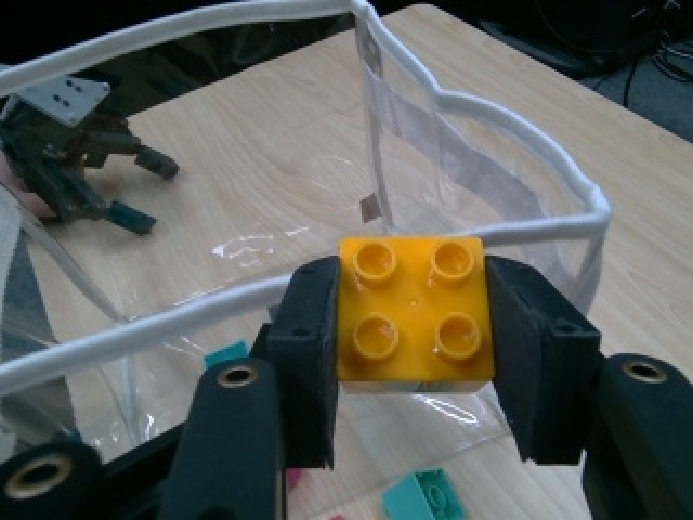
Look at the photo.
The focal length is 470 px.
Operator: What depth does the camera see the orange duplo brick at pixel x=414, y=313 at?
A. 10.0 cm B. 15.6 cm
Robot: A
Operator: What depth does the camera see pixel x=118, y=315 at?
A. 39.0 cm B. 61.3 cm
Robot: A
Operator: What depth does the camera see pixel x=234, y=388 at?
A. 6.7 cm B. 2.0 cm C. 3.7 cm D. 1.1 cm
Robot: A
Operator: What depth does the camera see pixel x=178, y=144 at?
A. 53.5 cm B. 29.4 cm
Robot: A
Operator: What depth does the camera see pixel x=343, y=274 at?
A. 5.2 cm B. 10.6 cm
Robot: B
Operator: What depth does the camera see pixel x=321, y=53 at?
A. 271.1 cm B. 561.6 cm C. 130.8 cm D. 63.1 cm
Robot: D
